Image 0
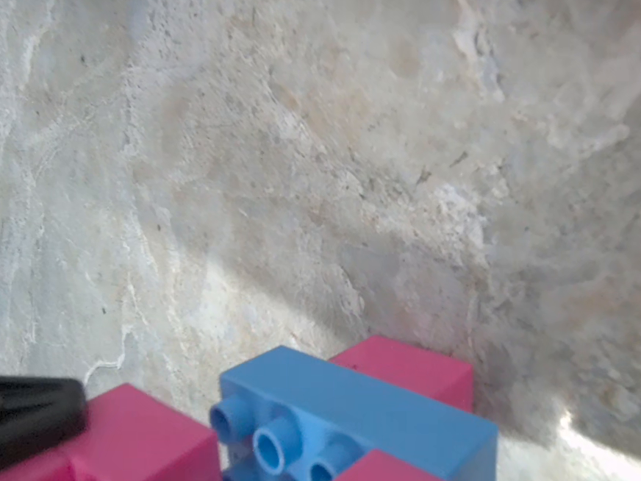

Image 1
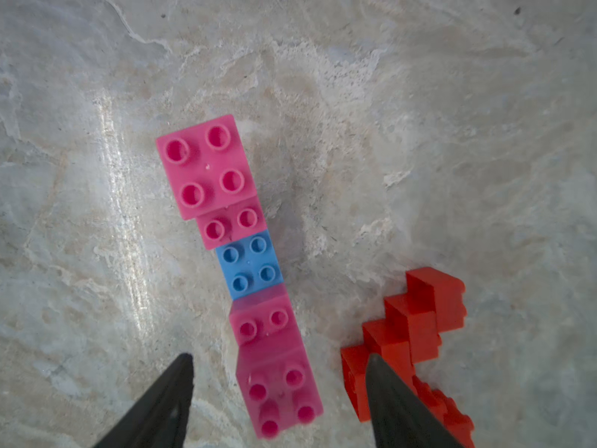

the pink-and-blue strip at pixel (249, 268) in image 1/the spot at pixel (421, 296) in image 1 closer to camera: The pink-and-blue strip at pixel (249, 268) in image 1
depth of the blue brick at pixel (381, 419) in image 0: 9.6 centimetres
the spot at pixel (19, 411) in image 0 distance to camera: 10.7 centimetres
